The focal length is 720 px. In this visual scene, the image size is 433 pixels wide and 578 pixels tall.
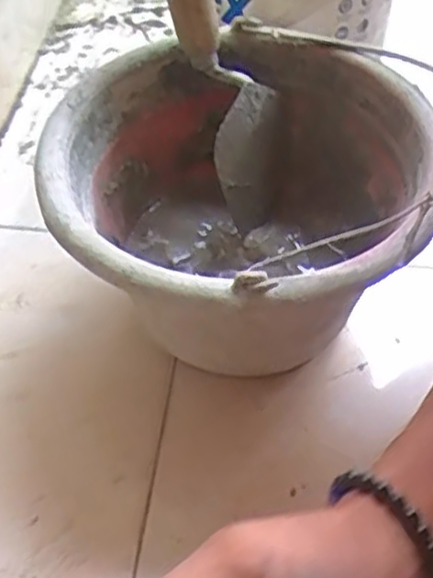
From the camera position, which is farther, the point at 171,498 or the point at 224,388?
the point at 224,388

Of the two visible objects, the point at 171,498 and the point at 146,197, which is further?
the point at 146,197

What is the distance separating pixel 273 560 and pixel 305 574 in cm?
1.3

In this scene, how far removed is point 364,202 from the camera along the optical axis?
52.8cm

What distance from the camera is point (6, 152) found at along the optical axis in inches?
26.27

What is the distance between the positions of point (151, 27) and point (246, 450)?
19.49 inches

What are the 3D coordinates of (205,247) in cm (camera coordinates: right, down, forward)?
(-0.8, -3.1, 54.2)

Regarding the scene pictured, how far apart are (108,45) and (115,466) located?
1.533ft

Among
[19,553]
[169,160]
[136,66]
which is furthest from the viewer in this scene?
[169,160]

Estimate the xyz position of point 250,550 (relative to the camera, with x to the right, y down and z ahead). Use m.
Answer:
(0.012, 0.092, 0.251)

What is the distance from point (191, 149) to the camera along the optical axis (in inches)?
22.32

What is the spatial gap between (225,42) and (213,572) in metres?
0.382

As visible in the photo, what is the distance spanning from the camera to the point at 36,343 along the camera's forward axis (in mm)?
538

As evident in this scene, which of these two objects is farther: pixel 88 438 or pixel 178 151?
pixel 178 151

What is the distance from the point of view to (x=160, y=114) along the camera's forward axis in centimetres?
53.6

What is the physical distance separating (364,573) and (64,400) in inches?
11.55

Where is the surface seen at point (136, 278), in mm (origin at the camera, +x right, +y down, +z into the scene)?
(-42, -5, 385)

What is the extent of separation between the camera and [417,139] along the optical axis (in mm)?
464

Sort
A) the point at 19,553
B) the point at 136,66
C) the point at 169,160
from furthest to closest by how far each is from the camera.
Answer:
1. the point at 169,160
2. the point at 136,66
3. the point at 19,553

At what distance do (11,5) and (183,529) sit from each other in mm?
510

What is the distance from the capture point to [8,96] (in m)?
0.739

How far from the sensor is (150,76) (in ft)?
1.689

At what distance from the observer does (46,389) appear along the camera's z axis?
0.512 meters
